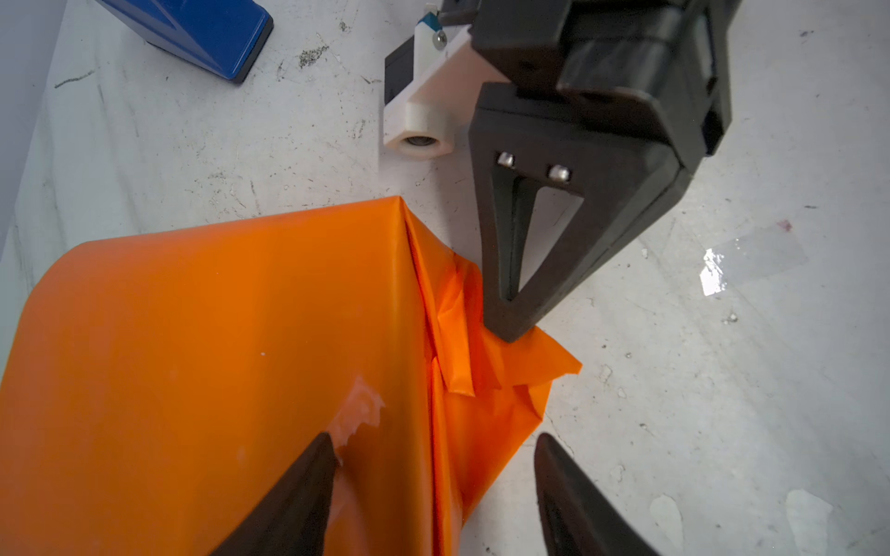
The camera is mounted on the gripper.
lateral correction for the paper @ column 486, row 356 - Right by 2.3 centimetres.
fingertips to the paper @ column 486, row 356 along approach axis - 4.9 centimetres.
